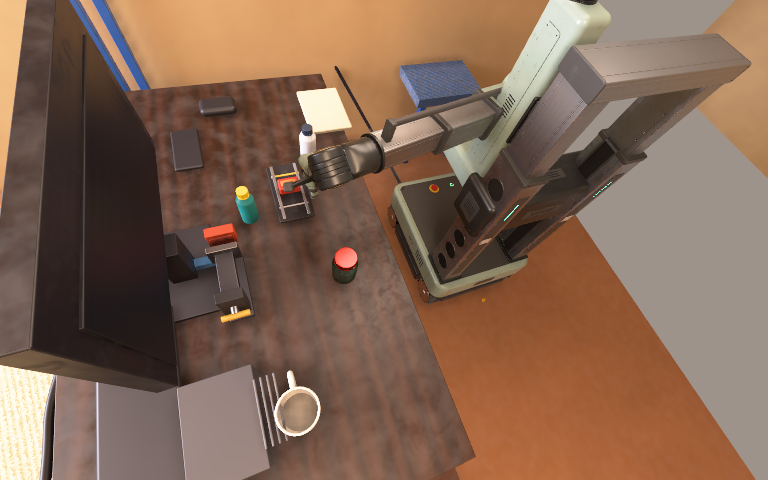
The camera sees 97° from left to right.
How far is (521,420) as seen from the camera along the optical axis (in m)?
1.46

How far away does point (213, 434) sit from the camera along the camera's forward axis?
1.951 ft

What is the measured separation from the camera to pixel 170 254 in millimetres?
650

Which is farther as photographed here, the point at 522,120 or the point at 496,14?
the point at 496,14

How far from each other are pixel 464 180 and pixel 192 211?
0.77 metres

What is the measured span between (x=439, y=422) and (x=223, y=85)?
43.84 inches

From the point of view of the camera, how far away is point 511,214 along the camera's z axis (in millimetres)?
982

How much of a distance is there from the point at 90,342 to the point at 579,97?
0.84 metres

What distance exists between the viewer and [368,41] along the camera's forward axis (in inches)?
60.45

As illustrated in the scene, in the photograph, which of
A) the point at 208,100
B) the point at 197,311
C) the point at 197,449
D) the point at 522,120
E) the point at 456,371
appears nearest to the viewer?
the point at 197,449

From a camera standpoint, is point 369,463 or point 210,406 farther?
point 369,463

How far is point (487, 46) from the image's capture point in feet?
5.89

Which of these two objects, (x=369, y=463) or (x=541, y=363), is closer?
(x=369, y=463)

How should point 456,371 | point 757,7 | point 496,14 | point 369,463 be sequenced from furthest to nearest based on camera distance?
point 757,7, point 496,14, point 456,371, point 369,463

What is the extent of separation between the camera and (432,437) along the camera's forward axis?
69.6cm

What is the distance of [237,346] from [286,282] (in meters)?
0.17

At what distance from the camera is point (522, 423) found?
145.6cm

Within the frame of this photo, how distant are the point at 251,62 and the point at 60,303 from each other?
1402 millimetres

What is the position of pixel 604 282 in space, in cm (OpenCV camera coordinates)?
(120.6, 23.2, 186.4)

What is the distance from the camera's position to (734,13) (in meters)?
2.49

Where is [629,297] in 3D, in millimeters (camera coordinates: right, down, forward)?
(1328, 311, 1844)

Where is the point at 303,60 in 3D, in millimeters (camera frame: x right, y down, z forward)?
(-356, -794, 1507)

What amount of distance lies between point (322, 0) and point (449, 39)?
2.187 feet
